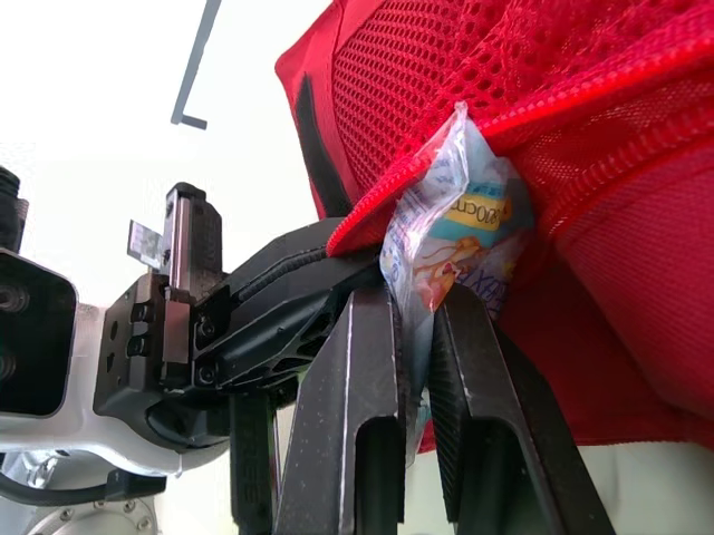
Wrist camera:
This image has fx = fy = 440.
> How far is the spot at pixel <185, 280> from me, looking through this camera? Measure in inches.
5.7 in.
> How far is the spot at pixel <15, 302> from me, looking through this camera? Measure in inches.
4.6 in.
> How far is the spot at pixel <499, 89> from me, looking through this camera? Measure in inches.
3.5 in.
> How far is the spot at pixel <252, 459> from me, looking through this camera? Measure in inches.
4.9 in.
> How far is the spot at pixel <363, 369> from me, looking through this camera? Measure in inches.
2.5 in.
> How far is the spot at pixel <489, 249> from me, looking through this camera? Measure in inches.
3.0 in.
